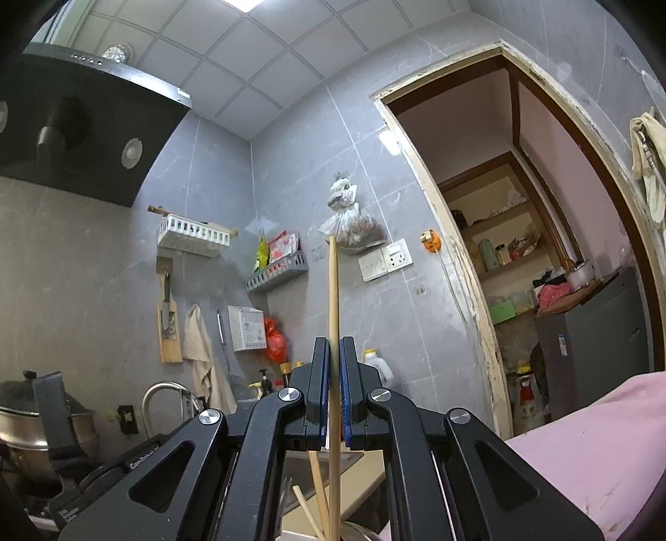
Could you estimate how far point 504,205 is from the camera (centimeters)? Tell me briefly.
From where the picture was taken, point 504,205 is about 167.3 cm away.
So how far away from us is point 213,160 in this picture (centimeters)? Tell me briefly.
Point 213,160 is at a depth of 108.4 cm.
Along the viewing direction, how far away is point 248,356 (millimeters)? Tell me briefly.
Point 248,356 sits 878 mm from the camera.
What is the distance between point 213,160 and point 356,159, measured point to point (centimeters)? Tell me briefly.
Measured point to point, point 213,160 and point 356,159 are 71.3 cm apart.
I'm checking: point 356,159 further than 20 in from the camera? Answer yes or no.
Yes.
